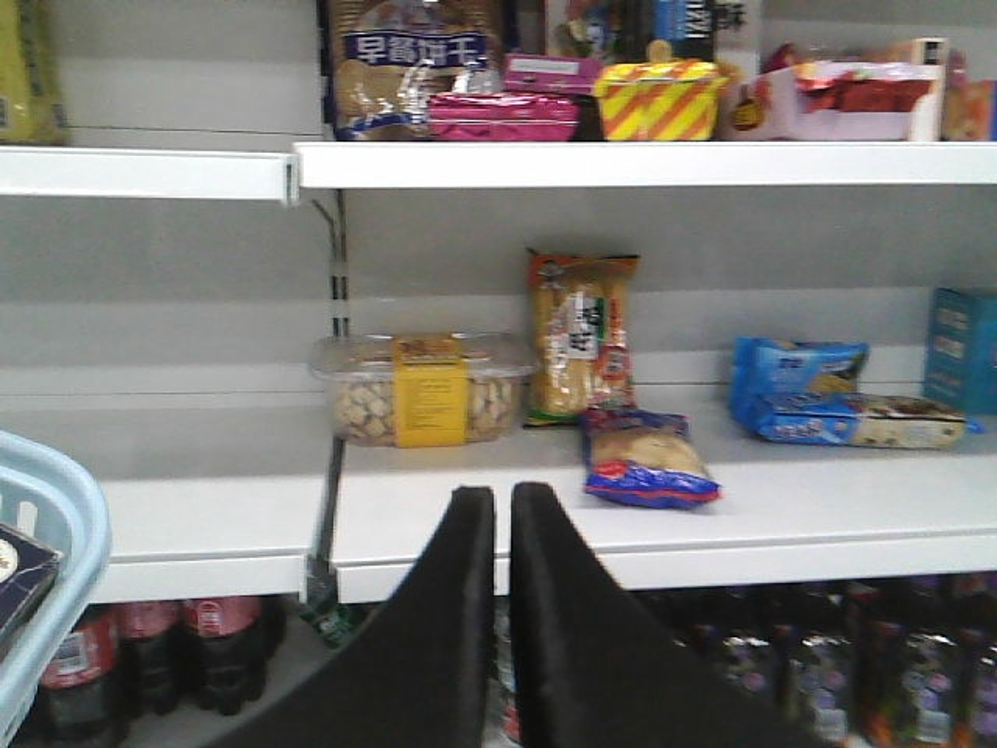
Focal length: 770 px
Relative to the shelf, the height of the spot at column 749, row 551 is 0.0 cm.
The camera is 32.3 cm above the shelf.
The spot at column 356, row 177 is 28.9 cm above the shelf.
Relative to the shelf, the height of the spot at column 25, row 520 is 15.0 cm.
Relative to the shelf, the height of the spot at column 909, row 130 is 32.2 cm.
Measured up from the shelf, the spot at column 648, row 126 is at 32.3 cm.
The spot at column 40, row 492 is 16.2 cm above the shelf.
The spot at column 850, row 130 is 32.1 cm above the shelf.
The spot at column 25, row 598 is 14.9 cm above the shelf.
